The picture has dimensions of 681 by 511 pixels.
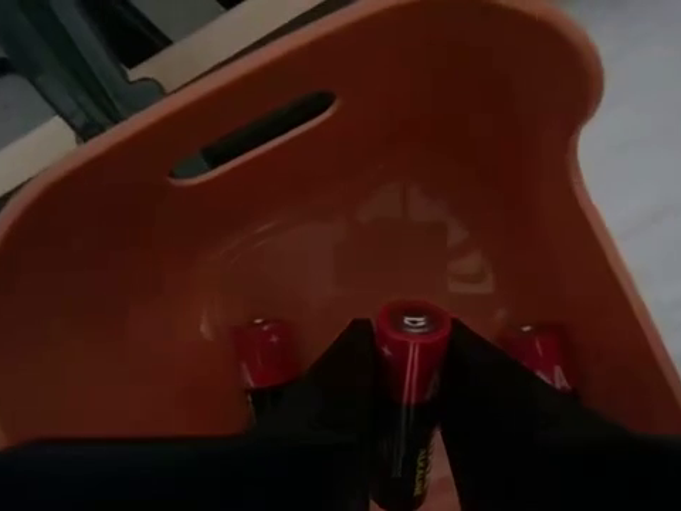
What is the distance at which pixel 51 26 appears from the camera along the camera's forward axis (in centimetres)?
8.7

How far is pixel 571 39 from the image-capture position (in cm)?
6.2

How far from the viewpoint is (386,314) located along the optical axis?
0.308 ft

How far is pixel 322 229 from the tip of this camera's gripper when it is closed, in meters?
0.034

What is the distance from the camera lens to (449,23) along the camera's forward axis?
0.066m

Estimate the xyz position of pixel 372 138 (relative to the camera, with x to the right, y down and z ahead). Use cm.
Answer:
(0.7, -2.6, 10.1)

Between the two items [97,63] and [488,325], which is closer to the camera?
[97,63]

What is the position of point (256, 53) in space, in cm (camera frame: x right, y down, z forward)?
(-1.2, -2.8, 6.4)

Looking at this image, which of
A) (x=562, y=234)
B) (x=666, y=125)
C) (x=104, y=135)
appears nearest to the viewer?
(x=104, y=135)

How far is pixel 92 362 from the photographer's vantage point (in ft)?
0.280

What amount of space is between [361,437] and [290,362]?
0.170 ft

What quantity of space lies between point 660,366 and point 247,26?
0.114 meters

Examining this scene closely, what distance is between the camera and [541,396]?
0.216ft

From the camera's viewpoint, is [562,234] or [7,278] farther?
[562,234]

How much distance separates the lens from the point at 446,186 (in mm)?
115

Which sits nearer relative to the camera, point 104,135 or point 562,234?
point 104,135

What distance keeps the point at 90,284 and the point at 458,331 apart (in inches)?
2.81

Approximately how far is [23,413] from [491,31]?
9.0 centimetres

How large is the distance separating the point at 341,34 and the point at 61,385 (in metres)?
0.072

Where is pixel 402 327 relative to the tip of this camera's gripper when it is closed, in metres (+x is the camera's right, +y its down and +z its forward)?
(-0.002, -0.006, -0.018)

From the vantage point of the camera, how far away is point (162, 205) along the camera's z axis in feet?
0.285

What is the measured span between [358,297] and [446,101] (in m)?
0.052

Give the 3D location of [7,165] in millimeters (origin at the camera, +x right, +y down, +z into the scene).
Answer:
(-89, -24, 126)

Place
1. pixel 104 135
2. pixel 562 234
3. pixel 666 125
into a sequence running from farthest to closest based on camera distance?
pixel 666 125 > pixel 562 234 > pixel 104 135

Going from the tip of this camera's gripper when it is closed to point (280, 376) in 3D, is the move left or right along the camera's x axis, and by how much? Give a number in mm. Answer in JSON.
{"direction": "left", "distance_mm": 29}

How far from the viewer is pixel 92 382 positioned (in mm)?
84
